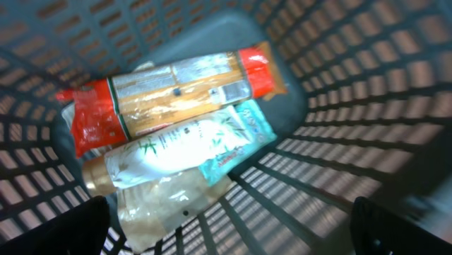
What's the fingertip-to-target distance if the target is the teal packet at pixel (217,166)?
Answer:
24.4 cm.
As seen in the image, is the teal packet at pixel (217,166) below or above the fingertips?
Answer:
Above.
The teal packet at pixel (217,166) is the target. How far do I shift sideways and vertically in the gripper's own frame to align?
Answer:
Left by 1.4 cm / down by 12.7 cm.
